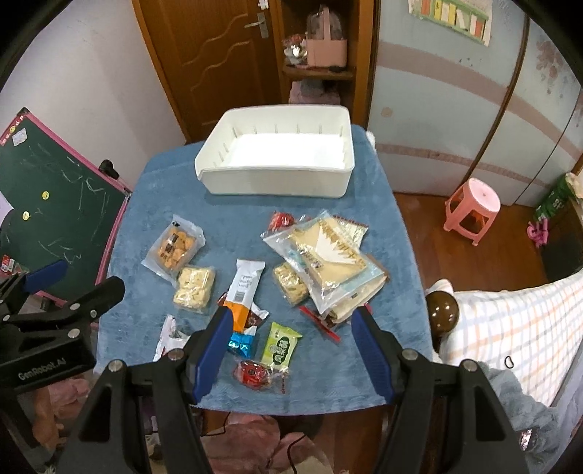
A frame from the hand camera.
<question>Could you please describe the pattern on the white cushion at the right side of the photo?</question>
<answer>The white cushion has a pattern of thin lines running across it.</answer>
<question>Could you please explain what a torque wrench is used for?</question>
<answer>A torque wrench is used to tighten a bolt or nut to a specific torque.</answer>
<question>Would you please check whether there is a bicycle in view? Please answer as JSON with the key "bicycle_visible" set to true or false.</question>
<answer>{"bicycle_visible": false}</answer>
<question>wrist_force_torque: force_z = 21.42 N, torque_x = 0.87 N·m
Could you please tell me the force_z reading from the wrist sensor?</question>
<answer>It reads 21.42 N.</answer>
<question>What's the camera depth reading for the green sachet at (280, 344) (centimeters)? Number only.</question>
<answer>29.7</answer>
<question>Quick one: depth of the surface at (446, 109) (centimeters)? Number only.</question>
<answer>66.7</answer>
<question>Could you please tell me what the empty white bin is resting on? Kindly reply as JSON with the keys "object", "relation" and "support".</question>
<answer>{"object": "white bin", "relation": "on", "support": "blue-topped table"}</answer>
